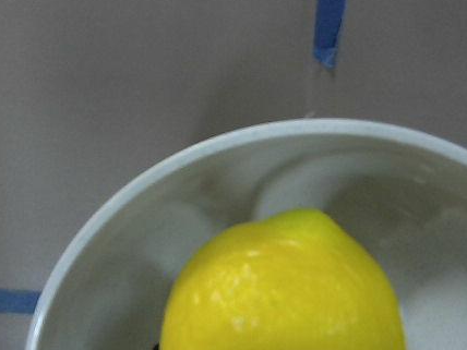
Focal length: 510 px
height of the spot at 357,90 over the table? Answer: It's 0.0 inches up.
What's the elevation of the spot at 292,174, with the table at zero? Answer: It's 0.6 inches up.
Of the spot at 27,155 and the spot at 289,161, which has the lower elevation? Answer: The spot at 27,155 is lower.
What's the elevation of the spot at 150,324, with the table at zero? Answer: It's 1.0 inches up.
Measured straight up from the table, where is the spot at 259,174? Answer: Its height is 0.8 inches.
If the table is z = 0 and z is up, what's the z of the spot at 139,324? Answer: It's 1.2 inches up.
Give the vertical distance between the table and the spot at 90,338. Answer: It's 2.0 inches up.
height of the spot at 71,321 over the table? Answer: Its height is 2.4 inches.
